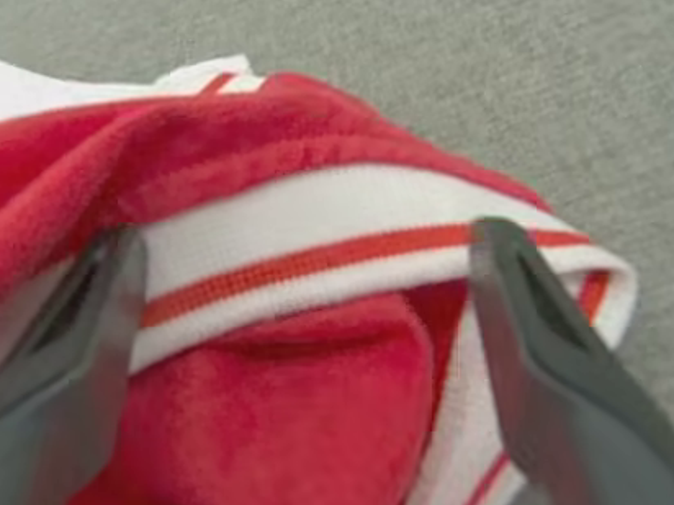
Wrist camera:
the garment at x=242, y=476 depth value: 0.105 meters
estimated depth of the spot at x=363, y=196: 0.110 meters
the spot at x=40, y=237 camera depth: 0.095 meters
